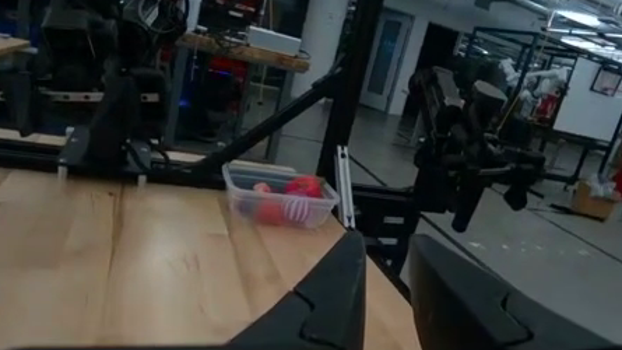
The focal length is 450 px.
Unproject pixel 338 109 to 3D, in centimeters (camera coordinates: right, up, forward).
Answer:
(5.0, 11.3, 79.0)

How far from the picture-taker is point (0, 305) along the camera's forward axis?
40.4 centimetres

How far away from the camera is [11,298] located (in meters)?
0.414

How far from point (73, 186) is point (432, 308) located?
68.2cm

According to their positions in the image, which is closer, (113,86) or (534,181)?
(113,86)

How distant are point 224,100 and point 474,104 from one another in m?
2.988

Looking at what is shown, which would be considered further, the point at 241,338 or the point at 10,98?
the point at 10,98

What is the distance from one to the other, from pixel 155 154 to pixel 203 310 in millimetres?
426

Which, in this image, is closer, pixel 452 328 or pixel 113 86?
pixel 452 328

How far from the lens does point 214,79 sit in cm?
351.2

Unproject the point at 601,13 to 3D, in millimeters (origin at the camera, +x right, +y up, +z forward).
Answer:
(3380, 1880, 4988)

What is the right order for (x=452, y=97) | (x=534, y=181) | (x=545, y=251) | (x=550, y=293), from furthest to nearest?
(x=545, y=251) → (x=550, y=293) → (x=452, y=97) → (x=534, y=181)

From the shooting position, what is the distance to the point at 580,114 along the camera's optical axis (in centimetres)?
484.5

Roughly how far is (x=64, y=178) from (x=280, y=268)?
14.03 inches

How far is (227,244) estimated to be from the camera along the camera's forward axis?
23.56 inches

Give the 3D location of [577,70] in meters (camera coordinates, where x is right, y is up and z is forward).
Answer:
(2.967, 1.159, 4.794)

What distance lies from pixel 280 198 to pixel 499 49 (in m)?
5.205

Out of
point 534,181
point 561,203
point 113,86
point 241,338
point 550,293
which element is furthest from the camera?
point 561,203

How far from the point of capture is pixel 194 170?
0.761m

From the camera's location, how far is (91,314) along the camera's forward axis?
1.370ft

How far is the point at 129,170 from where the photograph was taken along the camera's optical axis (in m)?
0.721

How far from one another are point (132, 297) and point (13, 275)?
11.1 centimetres

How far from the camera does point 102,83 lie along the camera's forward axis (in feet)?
1.825
